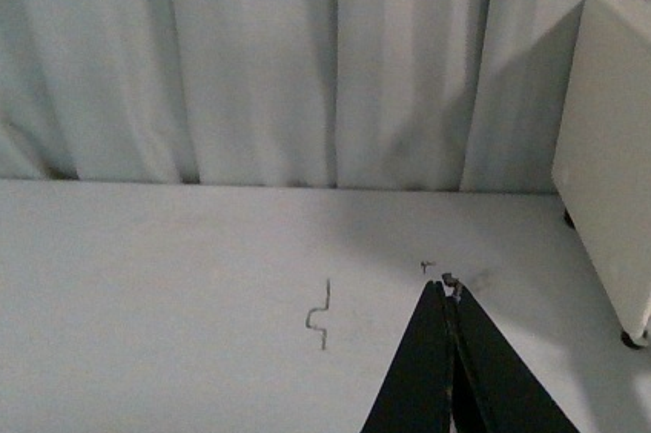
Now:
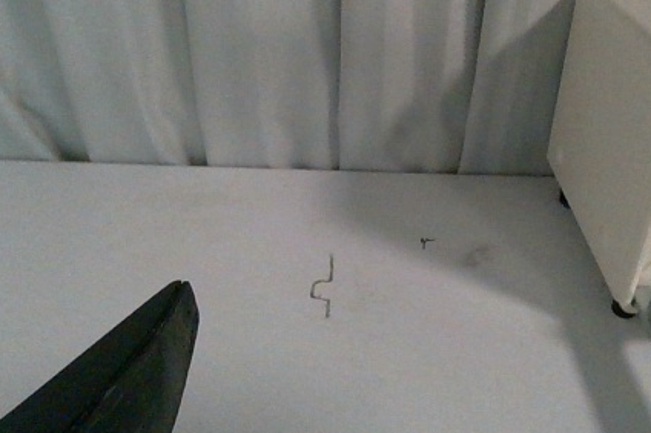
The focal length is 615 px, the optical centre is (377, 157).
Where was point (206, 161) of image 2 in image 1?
[199, 180]
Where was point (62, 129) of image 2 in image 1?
[49, 146]
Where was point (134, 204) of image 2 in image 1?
[122, 225]
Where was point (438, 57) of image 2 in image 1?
[438, 73]
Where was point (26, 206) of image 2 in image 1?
[10, 227]
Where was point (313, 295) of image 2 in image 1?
[309, 325]
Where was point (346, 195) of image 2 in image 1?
[343, 215]
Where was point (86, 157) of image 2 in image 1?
[75, 175]
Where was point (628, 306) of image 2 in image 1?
[639, 338]
